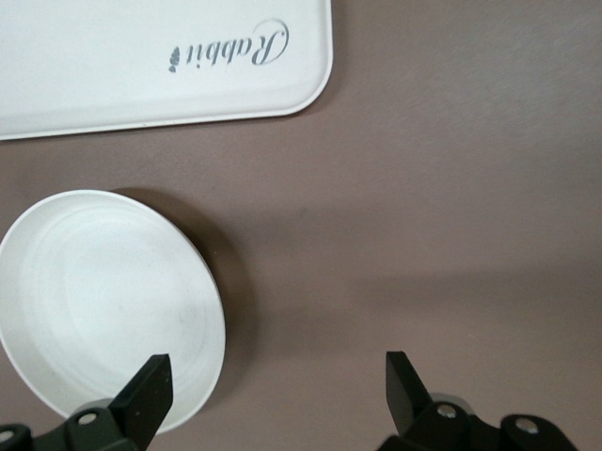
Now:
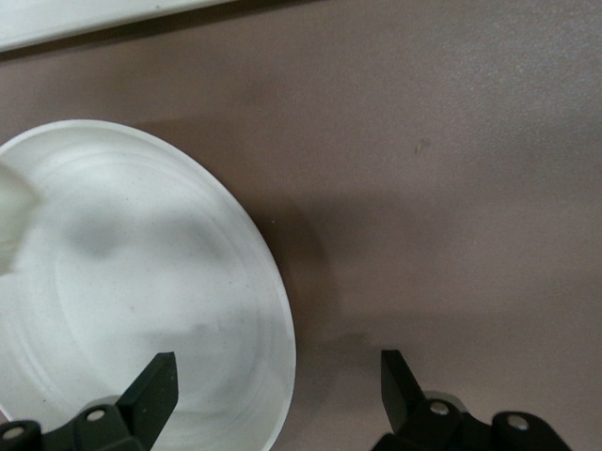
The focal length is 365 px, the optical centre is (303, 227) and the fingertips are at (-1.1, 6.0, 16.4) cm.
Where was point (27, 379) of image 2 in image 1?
[41, 358]
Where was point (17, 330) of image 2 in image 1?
[34, 324]
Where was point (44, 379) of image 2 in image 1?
[54, 358]
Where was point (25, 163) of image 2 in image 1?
[43, 217]
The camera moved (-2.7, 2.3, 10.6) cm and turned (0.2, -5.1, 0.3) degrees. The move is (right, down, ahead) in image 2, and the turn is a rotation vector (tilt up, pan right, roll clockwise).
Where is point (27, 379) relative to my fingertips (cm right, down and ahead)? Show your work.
Match in image 1: (41, 358)
Lens distortion: small
Corrected for the turn = (41, 358) rotated by (-0.2, 5.1, -0.3) degrees = (88, 353)
Shift in x = 88 − 27 = 61 px
Pixels from centre = 88 − 303 = -215 px
Depth = (focal length × move right − pixels from centre × move ahead) / shift = (365 × (-2.7) − (-215) × 10.6) / 61 = (-985.5 − (-2279)) / 61 = 1293.5 / 61 = 21.2 cm
Right of the camera ≈ -16.2 cm
Down from the camera ≈ 8.9 cm
From the fingertips = (right, down, depth) − fingertips = (-16.2, 8.9, 21.2) − (-1.1, 6.0, 16.4) = (-15.1, 2.9, 4.8) cm
Between the fingers? no
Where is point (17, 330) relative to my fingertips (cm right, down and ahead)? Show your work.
Match in image 1: (34, 324)
Lens distortion: small
Corrected for the turn = (34, 324) rotated by (-0.2, 5.1, -0.3) degrees = (81, 321)
Shift in x = 81 − 17 = 64 px
Pixels from centre = 81 − 303 = -222 px
Depth = (focal length × move right − pixels from centre × move ahead) / shift = (365 × (-2.7) − (-222) × 10.6) / 64 = (-985.5 − (-2353.2)) / 64 = 1367.7 / 64 = 21.4 cm
Right of the camera ≈ -17.0 cm
Down from the camera ≈ 6.2 cm
From the fingertips = (right, down, depth) − fingertips = (-17.0, 6.2, 21.4) − (-1.1, 6.0, 16.4) = (-15.9, 0.2, 5.0) cm
Between the fingers? no
